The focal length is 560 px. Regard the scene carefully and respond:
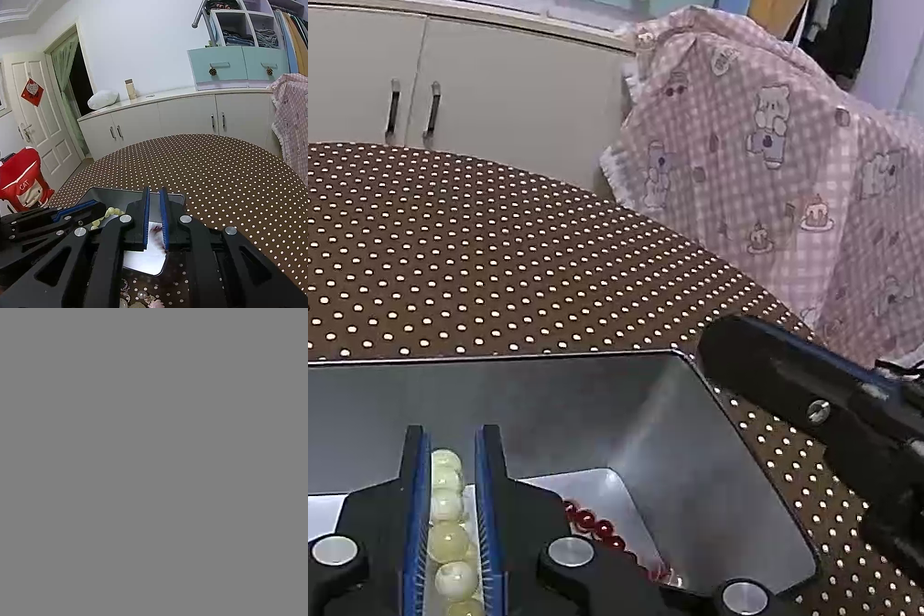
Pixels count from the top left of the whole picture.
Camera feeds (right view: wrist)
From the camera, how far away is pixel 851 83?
1321 millimetres

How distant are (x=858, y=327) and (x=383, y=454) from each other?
102.2cm

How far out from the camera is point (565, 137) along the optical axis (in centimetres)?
103.2

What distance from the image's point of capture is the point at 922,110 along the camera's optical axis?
49.54 inches

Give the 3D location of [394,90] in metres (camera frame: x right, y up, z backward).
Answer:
(-0.341, 0.355, -0.816)

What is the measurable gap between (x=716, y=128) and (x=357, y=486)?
0.91 metres

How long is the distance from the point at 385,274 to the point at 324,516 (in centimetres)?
15.1

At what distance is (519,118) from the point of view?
962mm

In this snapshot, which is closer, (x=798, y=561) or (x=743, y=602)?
(x=743, y=602)

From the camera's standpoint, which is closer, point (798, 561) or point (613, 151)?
point (798, 561)

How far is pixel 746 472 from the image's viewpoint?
164 millimetres

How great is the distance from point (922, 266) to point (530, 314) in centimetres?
97.5

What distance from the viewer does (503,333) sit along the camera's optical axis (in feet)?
0.90

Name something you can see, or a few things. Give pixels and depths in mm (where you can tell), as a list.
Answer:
- pale yellow bead bracelet (453, 550)
- dark red bead bracelet (608, 537)
- pink checked cloth (797, 193): 821 mm
- silver metal box (722, 459): 173 mm

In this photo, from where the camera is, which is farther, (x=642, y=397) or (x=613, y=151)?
(x=613, y=151)

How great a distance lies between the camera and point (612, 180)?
3.619 ft

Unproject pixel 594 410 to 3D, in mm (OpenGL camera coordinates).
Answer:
(-6, -35, -192)

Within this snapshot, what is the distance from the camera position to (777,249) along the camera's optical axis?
0.84 meters
